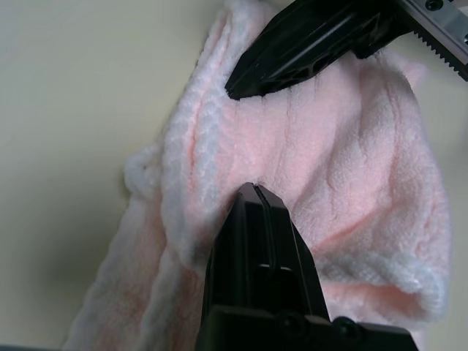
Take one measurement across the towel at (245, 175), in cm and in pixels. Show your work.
True span ≈ 15.3 cm
Opposite edges: (124, 175), (441, 175)
Span in pixels = 441 - 124 = 317 px
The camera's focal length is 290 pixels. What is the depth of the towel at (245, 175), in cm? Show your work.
Distance from the camera = focal length · true span / span in pixels = 290 · 15.3 / 317 = 14.0 cm
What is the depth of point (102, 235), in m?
0.14
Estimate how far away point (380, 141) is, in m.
0.15
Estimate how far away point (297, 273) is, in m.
0.09
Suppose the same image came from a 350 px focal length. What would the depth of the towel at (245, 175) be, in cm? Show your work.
Distance from the camera = focal length · true span / span in pixels = 350 · 15.3 / 317 = 16.9 cm
